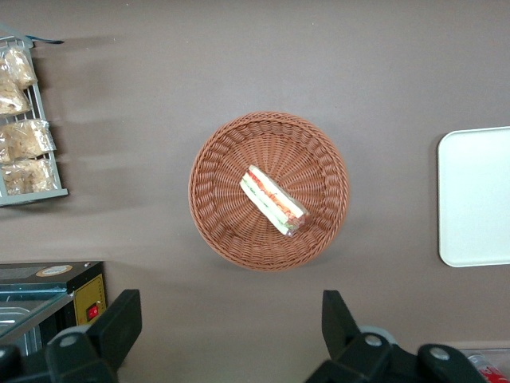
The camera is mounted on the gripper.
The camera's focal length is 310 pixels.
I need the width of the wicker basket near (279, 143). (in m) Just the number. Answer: 0.291
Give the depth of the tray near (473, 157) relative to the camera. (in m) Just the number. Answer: 0.588
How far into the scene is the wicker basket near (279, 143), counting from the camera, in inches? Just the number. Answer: 23.5
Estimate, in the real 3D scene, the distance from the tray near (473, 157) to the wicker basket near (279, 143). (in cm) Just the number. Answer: 37.3
